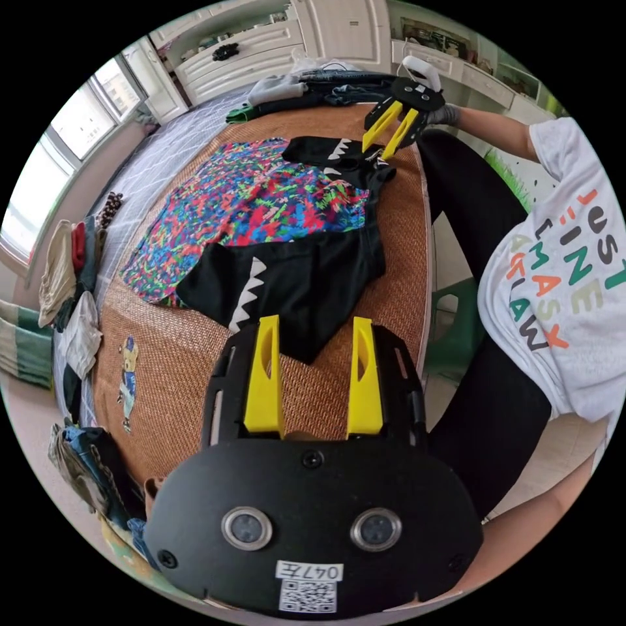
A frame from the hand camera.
Query: Which of the two, pixel <212, 284> or pixel <445, 267>, is further from the camera?
Result: Pixel <445, 267>.
Query: Checking: how far is pixel <189, 452> from pixel <247, 217>, in cm?
Result: Close to 52.7 cm.
Query: Which of these is closer to the viewer: pixel <189, 452> or pixel <247, 217>?
Result: That's pixel <189, 452>.
Query: Estimate the distance between the camera and pixel <413, 306>. Report lengths in cm.
Result: About 29.9 cm from the camera.
